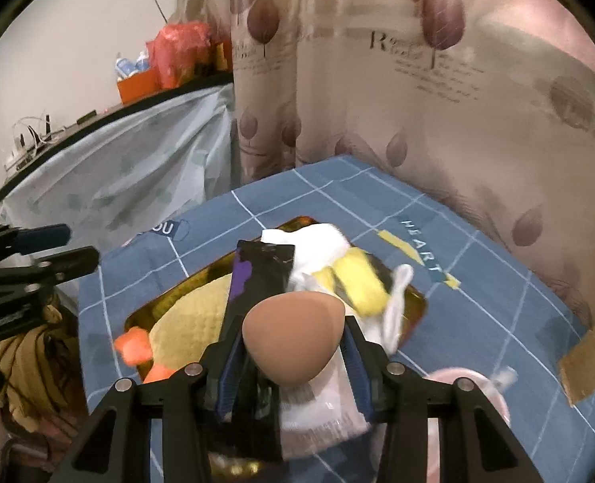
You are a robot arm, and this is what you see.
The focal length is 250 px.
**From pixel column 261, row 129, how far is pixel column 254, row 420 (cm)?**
I'd say 56.0 cm.

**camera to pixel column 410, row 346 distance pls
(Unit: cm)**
Roughly 21.0 cm from the viewpoint.

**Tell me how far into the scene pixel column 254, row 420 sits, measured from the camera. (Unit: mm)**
Depth: 88 mm.

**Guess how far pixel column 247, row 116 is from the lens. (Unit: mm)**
Maybe 515 mm.

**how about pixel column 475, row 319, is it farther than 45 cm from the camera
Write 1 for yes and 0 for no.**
0

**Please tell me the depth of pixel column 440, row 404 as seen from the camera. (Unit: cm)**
That's 5.6 cm.

